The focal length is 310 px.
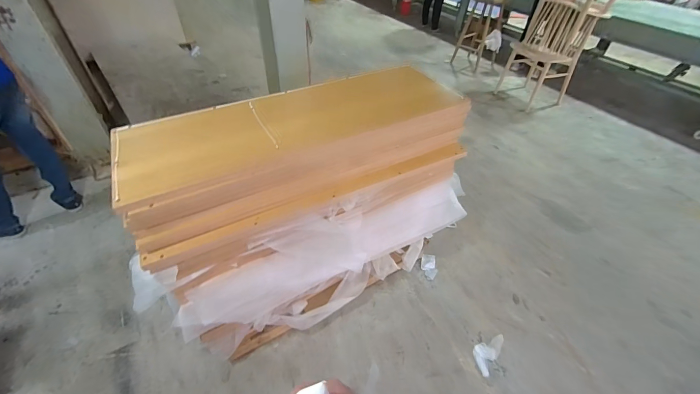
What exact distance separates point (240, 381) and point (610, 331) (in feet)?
5.84

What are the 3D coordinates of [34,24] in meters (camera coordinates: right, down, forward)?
(-1.572, -0.858, 1.563)

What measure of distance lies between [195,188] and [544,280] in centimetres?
173.8

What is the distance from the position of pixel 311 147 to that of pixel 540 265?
1476 millimetres

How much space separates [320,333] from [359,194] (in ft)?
2.35

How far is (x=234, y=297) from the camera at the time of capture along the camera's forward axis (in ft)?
3.63

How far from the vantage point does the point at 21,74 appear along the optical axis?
64.25 inches

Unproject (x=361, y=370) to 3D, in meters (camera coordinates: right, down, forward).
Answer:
(0.048, 0.732, 1.325)

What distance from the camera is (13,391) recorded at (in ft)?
3.97

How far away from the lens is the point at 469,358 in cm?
135.6

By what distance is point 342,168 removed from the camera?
1.08m

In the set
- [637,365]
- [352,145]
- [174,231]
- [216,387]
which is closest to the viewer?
[174,231]

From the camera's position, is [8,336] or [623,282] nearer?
[8,336]

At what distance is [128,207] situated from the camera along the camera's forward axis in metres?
0.81

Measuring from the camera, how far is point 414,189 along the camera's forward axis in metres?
1.31

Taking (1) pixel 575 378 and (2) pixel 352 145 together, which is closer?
(2) pixel 352 145

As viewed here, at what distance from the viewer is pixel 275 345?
4.559ft

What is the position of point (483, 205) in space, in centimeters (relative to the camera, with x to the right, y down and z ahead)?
(87.2, 5.8, 205.6)

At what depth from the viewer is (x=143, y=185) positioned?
33.14 inches

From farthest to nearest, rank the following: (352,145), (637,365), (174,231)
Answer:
(637,365) > (352,145) > (174,231)

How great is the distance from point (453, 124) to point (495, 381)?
1.07m

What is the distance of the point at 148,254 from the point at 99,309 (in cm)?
89.0
